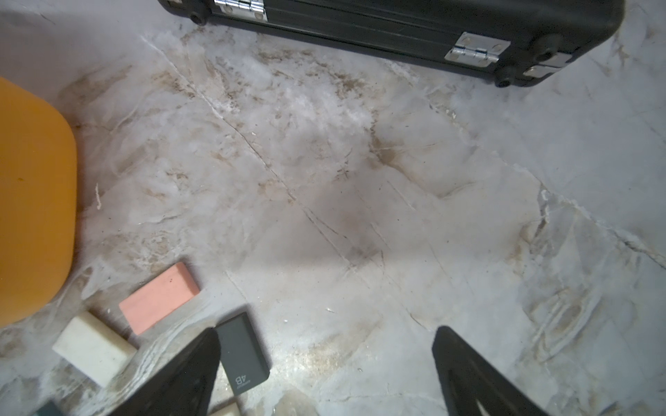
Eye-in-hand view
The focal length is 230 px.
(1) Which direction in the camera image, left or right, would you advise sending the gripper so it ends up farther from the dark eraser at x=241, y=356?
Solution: right
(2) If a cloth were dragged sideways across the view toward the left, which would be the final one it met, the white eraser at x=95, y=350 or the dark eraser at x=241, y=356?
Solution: the white eraser
